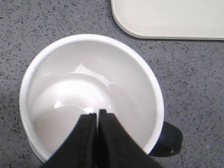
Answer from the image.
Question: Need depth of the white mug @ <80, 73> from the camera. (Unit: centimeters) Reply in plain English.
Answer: The estimated depth of the white mug @ <80, 73> from the camera is 22.2 cm.

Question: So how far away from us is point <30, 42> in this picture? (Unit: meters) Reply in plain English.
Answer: The distance from the camera to point <30, 42> is 0.259 m.

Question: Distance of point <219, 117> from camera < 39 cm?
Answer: Yes.

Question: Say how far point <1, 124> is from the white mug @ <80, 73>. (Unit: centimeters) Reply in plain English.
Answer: Point <1, 124> and the white mug @ <80, 73> are 8.1 cm apart.

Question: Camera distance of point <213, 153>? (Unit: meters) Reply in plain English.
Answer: The estimated depth of point <213, 153> from the camera is 0.279 m.

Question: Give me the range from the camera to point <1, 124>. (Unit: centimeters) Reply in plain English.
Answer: Point <1, 124> sits 22.8 cm from the camera.

